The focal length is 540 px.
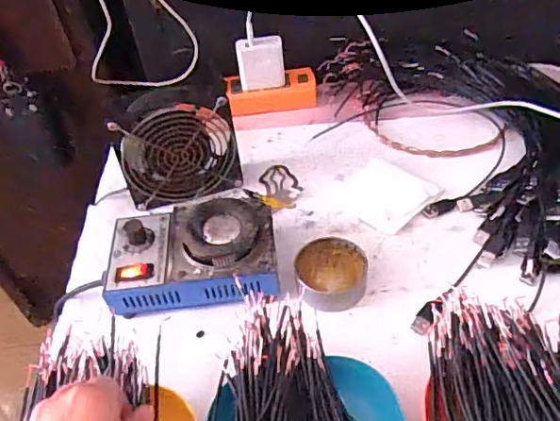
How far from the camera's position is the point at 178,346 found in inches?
18.43

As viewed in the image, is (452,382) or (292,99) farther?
(292,99)

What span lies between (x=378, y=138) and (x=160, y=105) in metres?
0.251

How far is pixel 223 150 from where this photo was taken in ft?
1.852

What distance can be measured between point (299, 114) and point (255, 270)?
0.906 ft

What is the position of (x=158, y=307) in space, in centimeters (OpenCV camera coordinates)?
(-10.5, 8.4, 46.8)

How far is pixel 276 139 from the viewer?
647mm

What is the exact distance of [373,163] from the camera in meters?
0.597

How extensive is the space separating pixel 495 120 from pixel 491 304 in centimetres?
28.9

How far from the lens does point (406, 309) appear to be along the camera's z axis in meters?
0.466

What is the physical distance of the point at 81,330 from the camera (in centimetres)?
41.3

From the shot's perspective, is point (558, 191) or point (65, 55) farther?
point (65, 55)

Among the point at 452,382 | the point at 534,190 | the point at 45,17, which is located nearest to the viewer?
the point at 452,382

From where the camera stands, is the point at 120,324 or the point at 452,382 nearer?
the point at 452,382

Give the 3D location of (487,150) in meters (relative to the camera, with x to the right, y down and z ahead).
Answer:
(0.228, -0.066, 0.593)

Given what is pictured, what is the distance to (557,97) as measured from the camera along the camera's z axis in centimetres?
61.9

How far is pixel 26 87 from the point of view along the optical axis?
688mm

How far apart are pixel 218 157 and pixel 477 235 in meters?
0.269

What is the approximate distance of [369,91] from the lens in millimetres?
672

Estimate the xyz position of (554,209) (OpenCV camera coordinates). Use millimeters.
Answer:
(247, -1, 487)

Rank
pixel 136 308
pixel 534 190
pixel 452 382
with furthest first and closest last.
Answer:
pixel 534 190, pixel 136 308, pixel 452 382

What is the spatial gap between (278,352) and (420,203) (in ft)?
0.764

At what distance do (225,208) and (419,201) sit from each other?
0.196m
